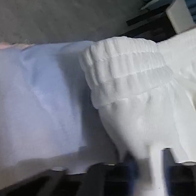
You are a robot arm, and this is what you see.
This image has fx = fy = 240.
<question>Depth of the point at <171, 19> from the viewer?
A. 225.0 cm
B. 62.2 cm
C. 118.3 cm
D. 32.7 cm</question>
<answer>C</answer>
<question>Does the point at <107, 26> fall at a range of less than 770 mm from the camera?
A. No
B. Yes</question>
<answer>A</answer>
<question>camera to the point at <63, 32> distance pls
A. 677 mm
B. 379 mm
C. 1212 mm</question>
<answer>C</answer>
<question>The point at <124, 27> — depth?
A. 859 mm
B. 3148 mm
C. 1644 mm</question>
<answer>C</answer>
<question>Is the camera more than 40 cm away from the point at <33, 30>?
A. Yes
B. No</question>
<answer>A</answer>
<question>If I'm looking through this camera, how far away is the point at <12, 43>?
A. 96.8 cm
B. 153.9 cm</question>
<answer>A</answer>
